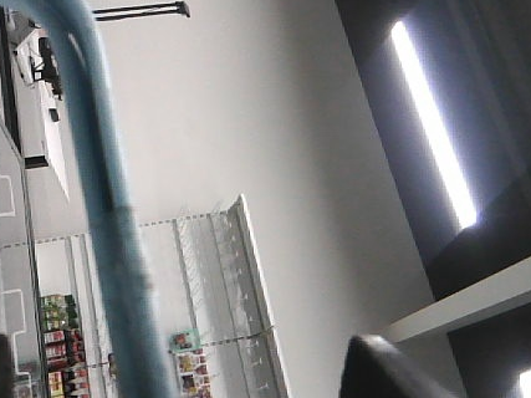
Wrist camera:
distance from fingertips to the light blue basket handle at x=128, y=325 (inches) = 1.1
